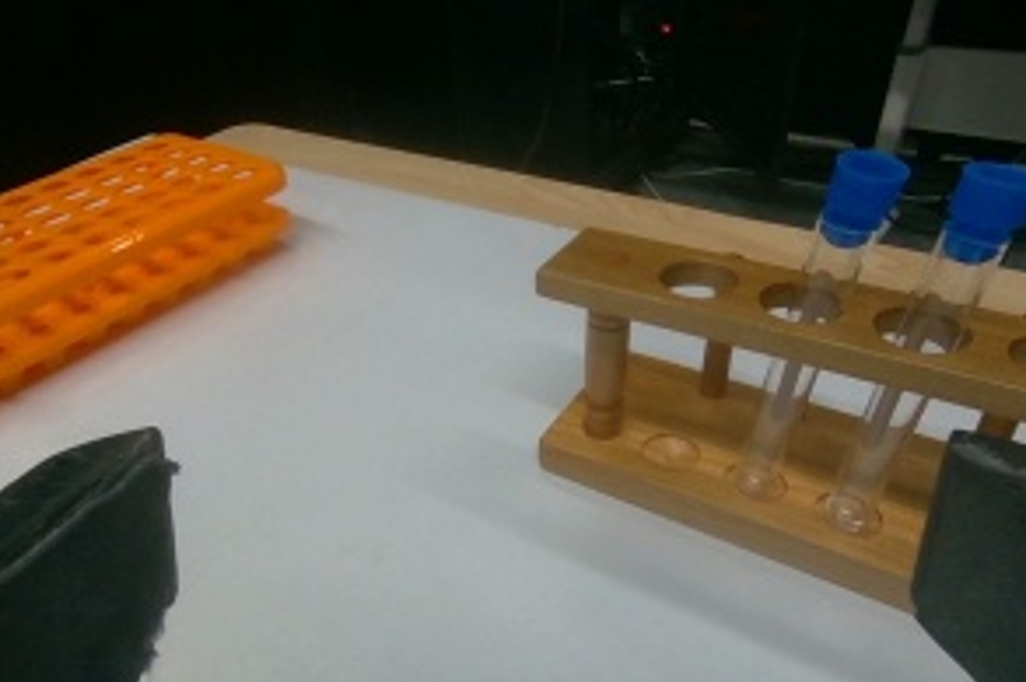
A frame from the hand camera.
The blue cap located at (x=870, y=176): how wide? Around 0.6 inches
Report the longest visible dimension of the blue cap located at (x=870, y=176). Around 0.9 inches
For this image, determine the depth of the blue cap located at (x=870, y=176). Around 7.1 inches
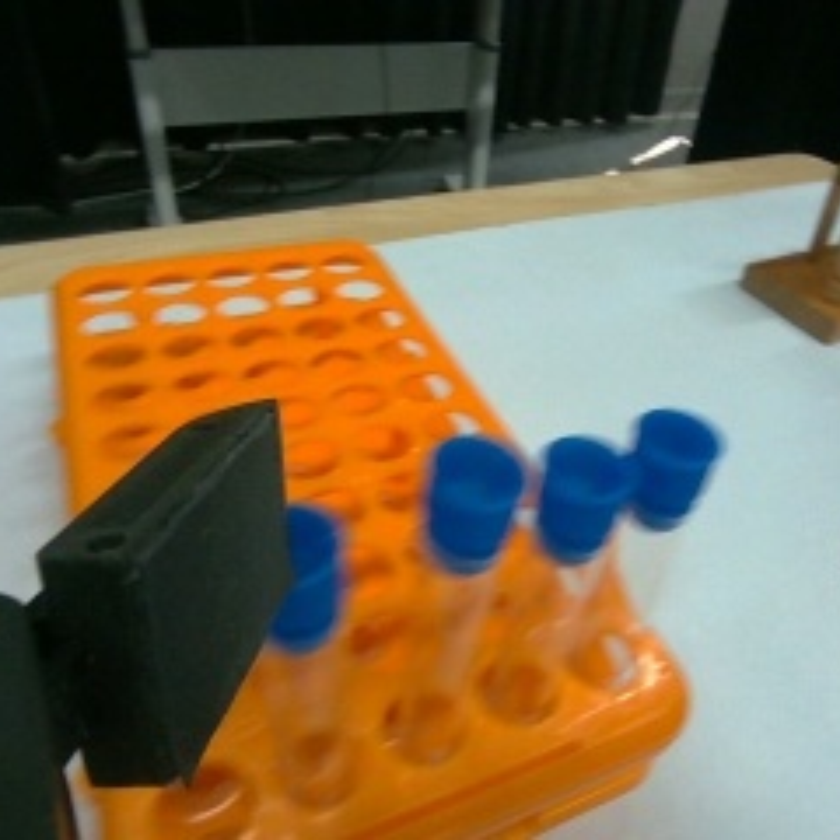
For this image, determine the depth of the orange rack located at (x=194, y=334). Around 10.5 inches
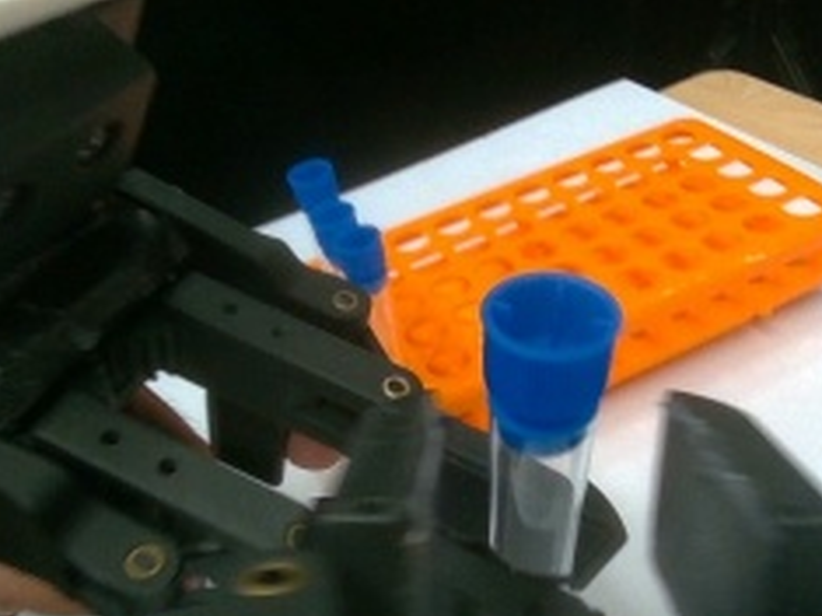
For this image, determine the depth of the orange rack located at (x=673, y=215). Around 13.8 inches
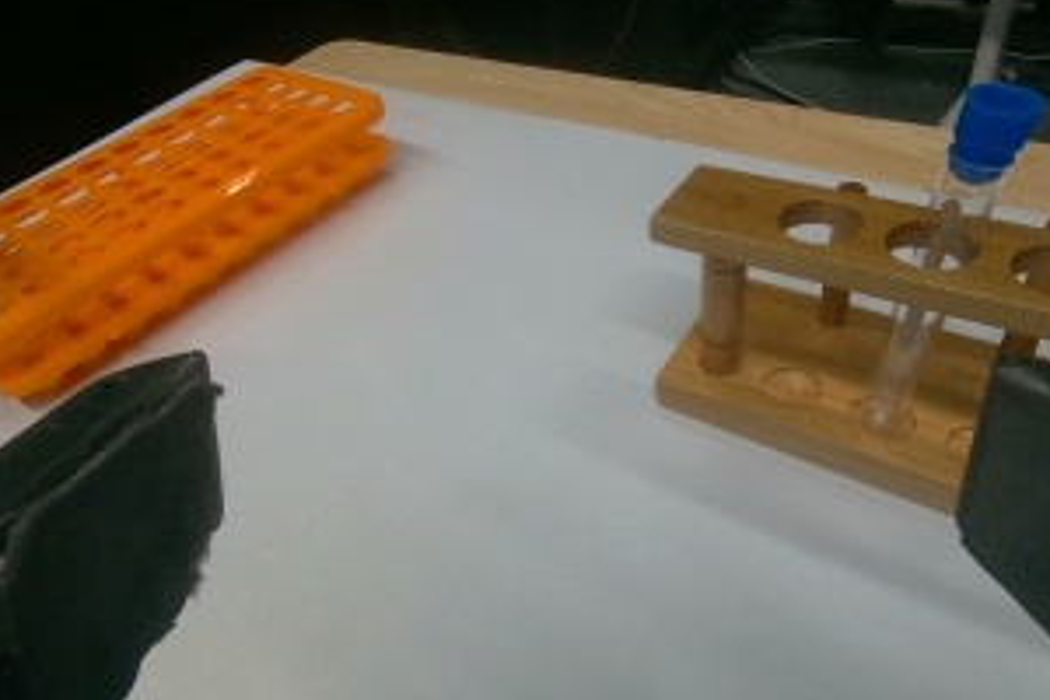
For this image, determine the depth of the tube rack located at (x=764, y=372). Around 10.7 inches
